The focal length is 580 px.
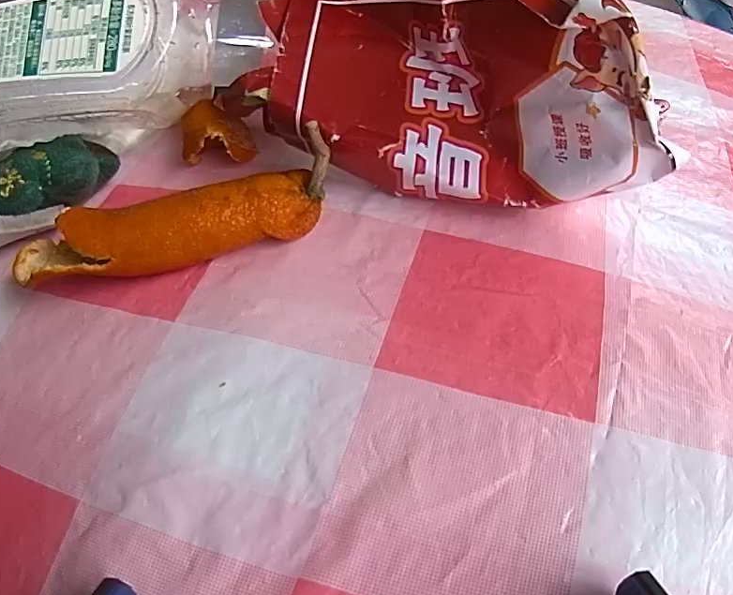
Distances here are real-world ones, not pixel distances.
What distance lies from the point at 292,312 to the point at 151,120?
0.094m

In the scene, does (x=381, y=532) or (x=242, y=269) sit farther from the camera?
(x=242, y=269)

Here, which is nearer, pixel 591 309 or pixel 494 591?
pixel 494 591

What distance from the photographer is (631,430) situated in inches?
5.10

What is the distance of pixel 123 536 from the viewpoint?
114 mm

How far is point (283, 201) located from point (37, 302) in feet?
0.276

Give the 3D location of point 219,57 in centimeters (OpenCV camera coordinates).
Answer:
(-4.8, -8.3, 17.8)

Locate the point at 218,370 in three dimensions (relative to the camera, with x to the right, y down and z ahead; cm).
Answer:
(-3.8, 1.8, 14.4)

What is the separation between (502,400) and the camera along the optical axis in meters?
0.136

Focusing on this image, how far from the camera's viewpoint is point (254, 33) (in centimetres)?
17.7

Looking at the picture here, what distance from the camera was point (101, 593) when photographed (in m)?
0.092

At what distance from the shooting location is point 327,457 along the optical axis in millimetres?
127

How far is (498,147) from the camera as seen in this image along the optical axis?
17.3cm

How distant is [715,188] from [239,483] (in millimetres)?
203

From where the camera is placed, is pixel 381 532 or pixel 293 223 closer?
pixel 381 532

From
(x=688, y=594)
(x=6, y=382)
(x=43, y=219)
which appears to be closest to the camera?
(x=688, y=594)

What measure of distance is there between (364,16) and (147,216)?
94 mm

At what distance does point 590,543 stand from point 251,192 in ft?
0.424

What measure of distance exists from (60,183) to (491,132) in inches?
5.40

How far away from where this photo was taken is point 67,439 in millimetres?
131

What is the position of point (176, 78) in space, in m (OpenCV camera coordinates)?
(-0.060, -0.074, 0.172)

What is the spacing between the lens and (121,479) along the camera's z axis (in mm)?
124

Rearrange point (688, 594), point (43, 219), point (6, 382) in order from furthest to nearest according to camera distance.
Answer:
point (43, 219) → point (6, 382) → point (688, 594)
